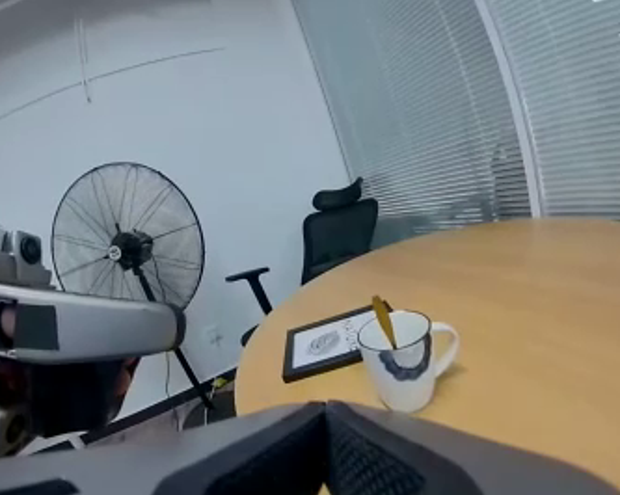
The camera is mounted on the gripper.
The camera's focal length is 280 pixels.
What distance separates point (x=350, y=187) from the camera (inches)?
Approximately 59.3 in

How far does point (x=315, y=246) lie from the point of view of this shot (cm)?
Approximately 163.5 cm

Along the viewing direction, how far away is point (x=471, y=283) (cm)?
Approximately 50.2 cm

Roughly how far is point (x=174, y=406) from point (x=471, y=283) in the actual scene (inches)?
Approximately 73.6 in

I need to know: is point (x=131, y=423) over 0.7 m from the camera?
Yep

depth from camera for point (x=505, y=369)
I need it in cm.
Approximately 26.8 cm

